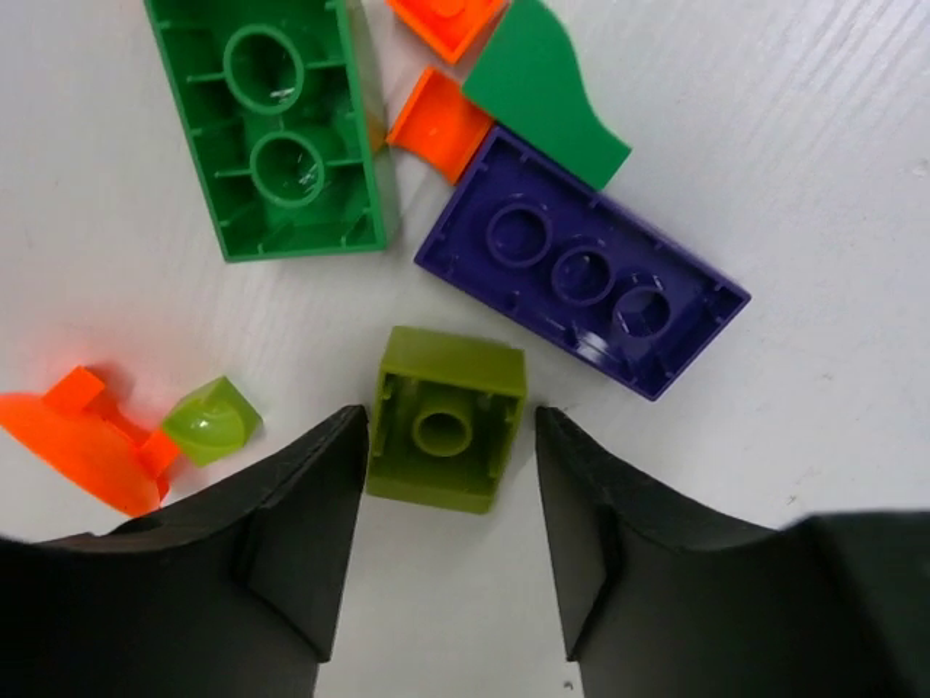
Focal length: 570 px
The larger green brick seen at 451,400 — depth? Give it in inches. 5 in
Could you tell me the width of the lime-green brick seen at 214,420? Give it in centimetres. 2 cm
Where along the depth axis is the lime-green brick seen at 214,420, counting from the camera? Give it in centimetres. 15 cm
